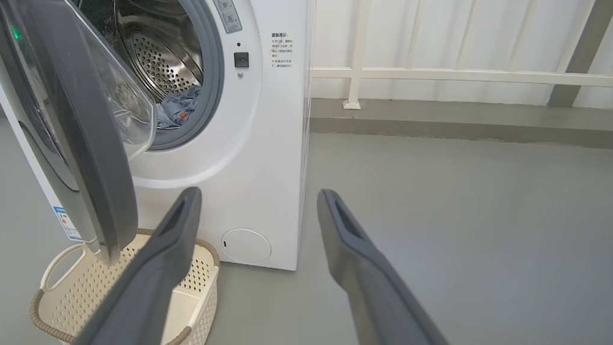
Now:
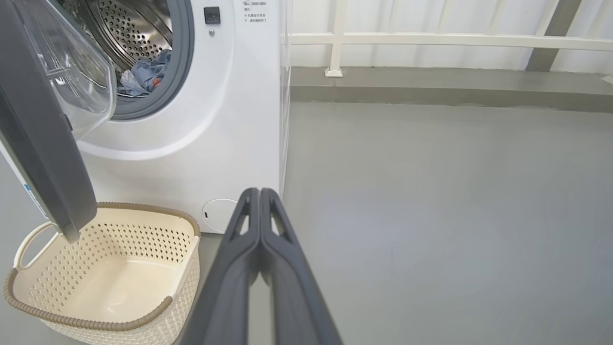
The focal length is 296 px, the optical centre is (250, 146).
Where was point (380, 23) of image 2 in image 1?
[398, 58]
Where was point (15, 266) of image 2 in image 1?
[41, 287]
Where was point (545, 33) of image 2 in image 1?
[566, 70]
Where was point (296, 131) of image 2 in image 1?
[313, 162]
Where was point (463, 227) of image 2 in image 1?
[485, 268]
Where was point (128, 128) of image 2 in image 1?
[157, 158]
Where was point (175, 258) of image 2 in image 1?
[193, 286]
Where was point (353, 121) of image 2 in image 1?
[372, 153]
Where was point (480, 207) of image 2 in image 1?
[503, 248]
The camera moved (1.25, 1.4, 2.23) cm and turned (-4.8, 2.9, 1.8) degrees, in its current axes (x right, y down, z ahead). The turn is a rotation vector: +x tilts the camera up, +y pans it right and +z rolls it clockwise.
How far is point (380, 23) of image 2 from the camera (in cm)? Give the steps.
Same point in image 1: (398, 58)
Lens distortion: small
Corrected for the turn = (398, 58) rotated by (4.8, -2.9, -1.8) degrees = (381, 28)
Disparity in y = 28 - 23 = 5 px, too small to triangulate
Estimated depth: about 113.9 cm
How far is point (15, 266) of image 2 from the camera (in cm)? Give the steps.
Same point in image 1: (41, 287)
Lens distortion: too large to triangulate
Estimated depth: about 44.6 cm
